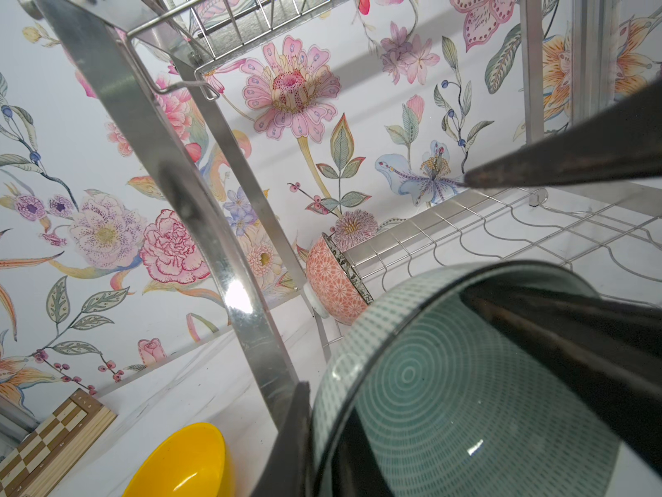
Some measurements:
Which lies at the greater depth: the pale mint bowl at (464,387) or pixel (195,400)?
pixel (195,400)
Which is further off, pixel (257,205) or pixel (54,312)?
pixel (54,312)
From the camera's point of view, is pixel (191,367) more than 69 cm away?
no
camera to pixel (6,411) distance pls
50.0 cm
Find the real distance, not the image one, between pixel (195,400) and the pale mint bowl at (464,387).
40.5 cm
Which would the camera see as farther away: pixel (637,425) or pixel (73,108)?
pixel (73,108)
Please compute the straight-line distance between pixel (73,108) and pixel (191,367).
40.0 cm
